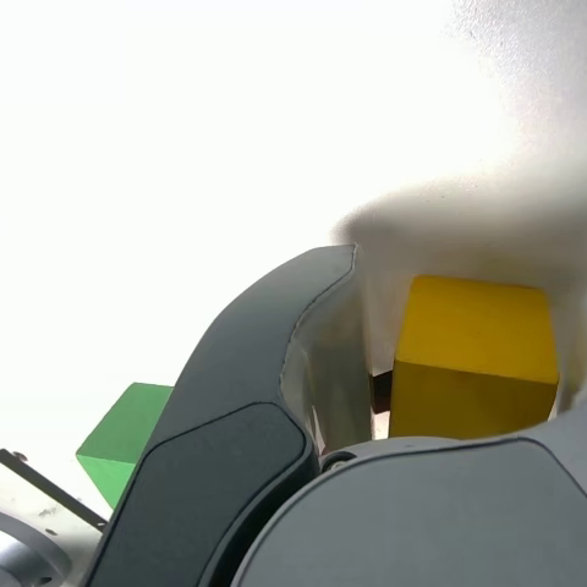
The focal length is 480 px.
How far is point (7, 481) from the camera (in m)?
0.311
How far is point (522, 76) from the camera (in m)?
0.112
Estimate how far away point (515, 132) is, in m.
0.119
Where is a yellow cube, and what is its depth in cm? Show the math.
Location: (473, 355)
Opposite edges: (395, 355), (556, 363)
Span in pixels = √((556 − 395)² + (363 − 355)²) = 161 px
Physical span ≈ 4.0 cm
Distance = focal length × physical span / span in pixels = 480 × 4.0 / 161 = 11.9 cm
